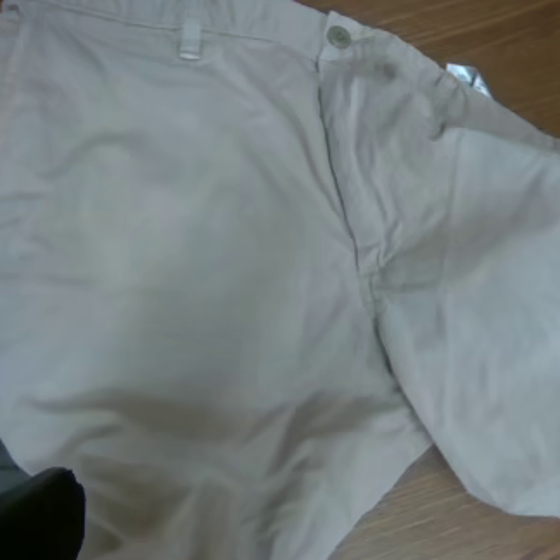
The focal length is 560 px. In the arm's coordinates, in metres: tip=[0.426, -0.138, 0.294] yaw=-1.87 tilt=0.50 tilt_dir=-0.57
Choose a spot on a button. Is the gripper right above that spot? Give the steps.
Button: pixel (337, 33)
Where the gripper would land: (288, 360)
Error right in the picture ≈ 0.032 m
Error up in the picture ≈ 0.234 m
Picture right, in the arm's axes = (cos(yaw), sin(yaw)) = (cos(-1.87), sin(-1.87)) = (-0.295, -0.956)
Picture up, in the arm's axes = (-sin(yaw), cos(yaw)) = (0.956, -0.295)
Move = error right * picture right + error up * picture up = 0.032 * (-0.295, -0.956) + 0.234 * (0.956, -0.295) = (0.214, -0.100) m
New position = tip + move = (0.426, -0.138) + (0.214, -0.100) = (0.640, -0.238) m
Distance to move = sqrt(0.214^2 + (-0.100)^2) = 0.236 m
Lined up (within 0.02 m)? 0.236 >= 0.02, so no
